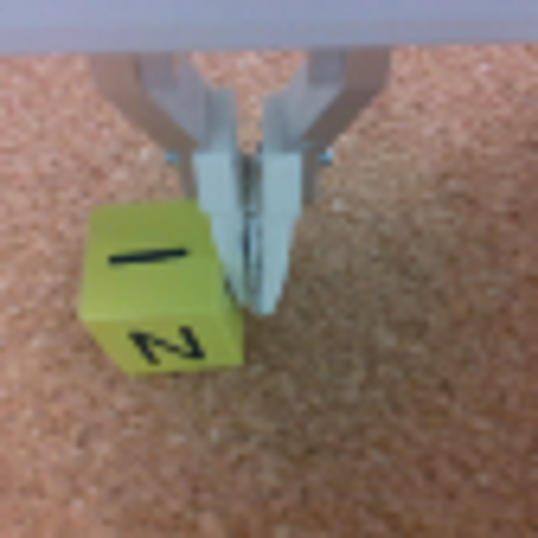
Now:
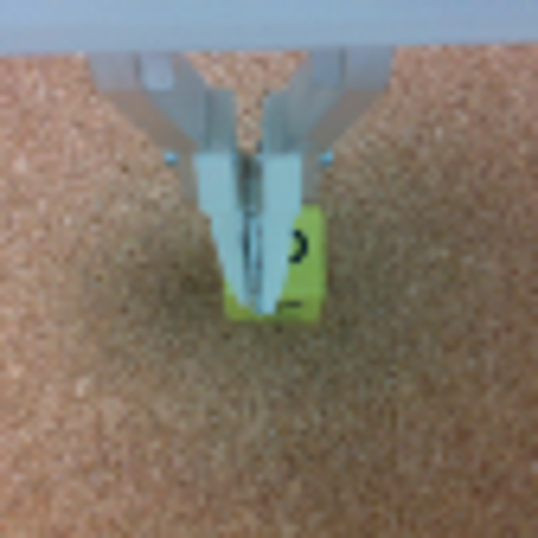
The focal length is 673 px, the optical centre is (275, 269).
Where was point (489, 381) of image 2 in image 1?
[85, 480]
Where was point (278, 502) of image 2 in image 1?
out of view
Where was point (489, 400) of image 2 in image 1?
[74, 509]
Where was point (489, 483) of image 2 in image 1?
out of view
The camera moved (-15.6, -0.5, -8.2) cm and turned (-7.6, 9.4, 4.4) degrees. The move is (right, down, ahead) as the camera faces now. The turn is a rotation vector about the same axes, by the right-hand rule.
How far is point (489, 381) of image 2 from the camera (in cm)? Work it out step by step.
Same point in image 1: (85, 480)
Lens distortion: small
With the camera's turn undone = (85, 480) rotated by (7.6, -9.4, -4.4) degrees = (-18, 413)
Parallax in x = -18 - 489 = -507 px
Pixels from centre = -18 - 275 = -293 px
Depth = (focal length × move right - pixels from centre × move ahead) / parallax = (673 × (-15.6) - (-293) × (-8.2)) / (-507) = (-10498.8 - 2402.6) / (-507) = -12901.4 / (-507) = 25.4 cm
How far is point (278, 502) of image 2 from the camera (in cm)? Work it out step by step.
Same point in image 1: out of view, so can't triangulate
Depth by eye ≈ 23.9 cm
